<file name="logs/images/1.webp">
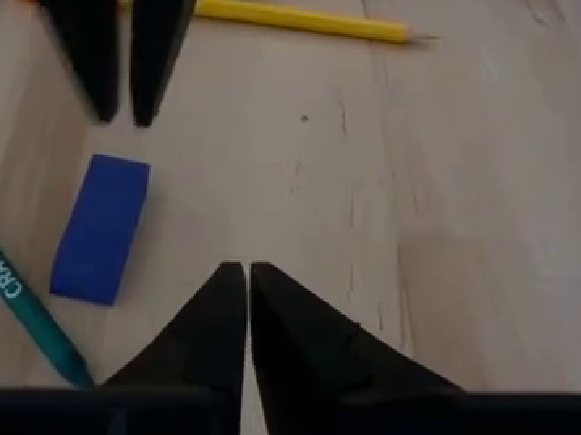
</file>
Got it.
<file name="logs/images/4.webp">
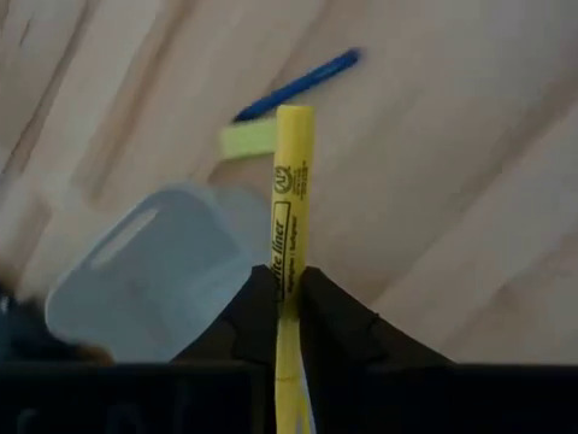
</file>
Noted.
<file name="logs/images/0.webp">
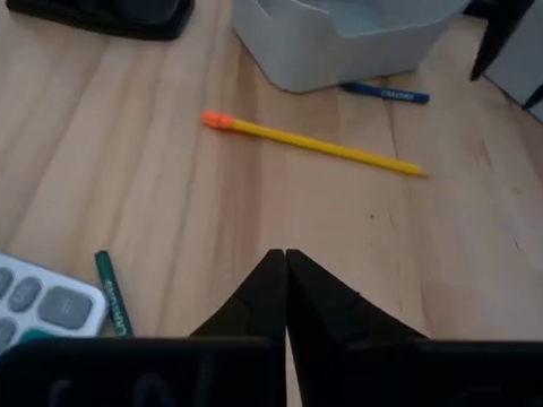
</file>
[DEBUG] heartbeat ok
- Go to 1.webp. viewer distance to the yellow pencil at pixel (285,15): 9 inches
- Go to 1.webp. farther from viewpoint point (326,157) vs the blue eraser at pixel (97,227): point (326,157)
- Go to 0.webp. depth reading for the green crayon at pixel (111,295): 8 inches
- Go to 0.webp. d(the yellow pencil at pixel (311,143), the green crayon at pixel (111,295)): 7 inches
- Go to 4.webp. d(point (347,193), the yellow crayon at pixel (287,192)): 6 inches
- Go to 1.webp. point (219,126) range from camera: 8 inches
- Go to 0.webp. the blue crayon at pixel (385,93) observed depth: 14 inches
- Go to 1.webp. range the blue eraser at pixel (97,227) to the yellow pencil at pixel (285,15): 5 inches
